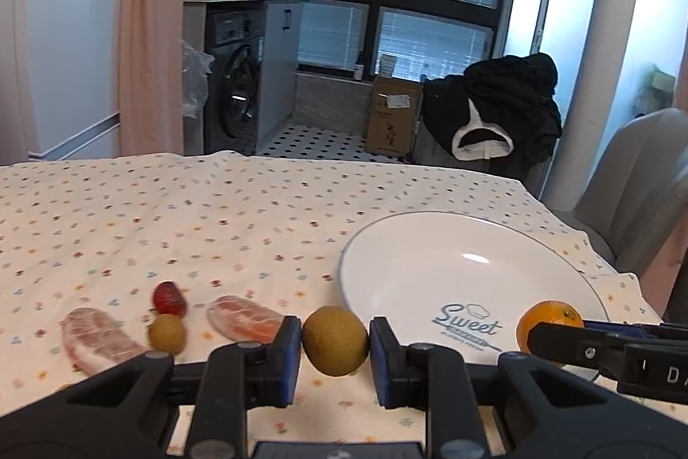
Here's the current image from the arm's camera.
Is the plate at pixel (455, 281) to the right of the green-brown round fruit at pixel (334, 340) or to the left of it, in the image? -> right
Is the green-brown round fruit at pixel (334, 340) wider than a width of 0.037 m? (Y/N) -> N.
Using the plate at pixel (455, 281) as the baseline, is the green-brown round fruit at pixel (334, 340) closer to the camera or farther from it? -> closer
